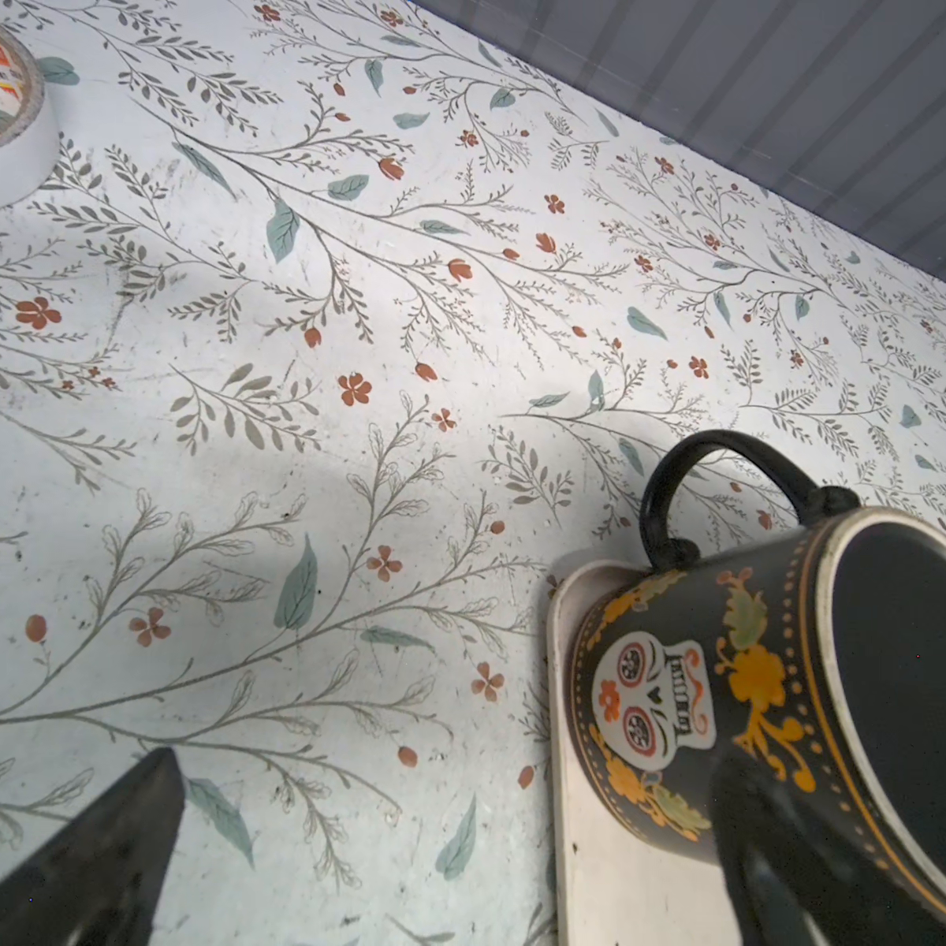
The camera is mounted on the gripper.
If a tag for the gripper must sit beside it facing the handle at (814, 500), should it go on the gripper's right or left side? right
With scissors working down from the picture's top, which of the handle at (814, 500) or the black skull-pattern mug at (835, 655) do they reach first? the handle
